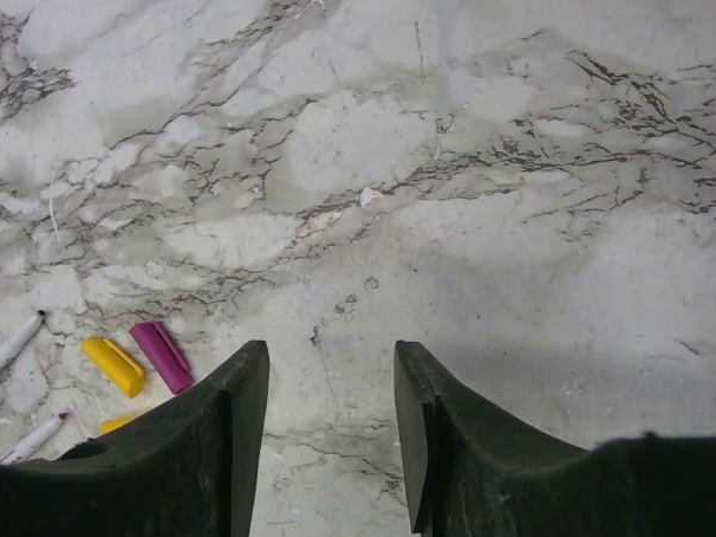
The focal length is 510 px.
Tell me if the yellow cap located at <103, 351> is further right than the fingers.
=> No
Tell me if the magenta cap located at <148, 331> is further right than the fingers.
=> No
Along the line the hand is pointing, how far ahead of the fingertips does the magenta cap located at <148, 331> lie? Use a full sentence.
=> Measured along the approach axis, the fingertips are short of the magenta cap located at <148, 331> by 0.07 meters.
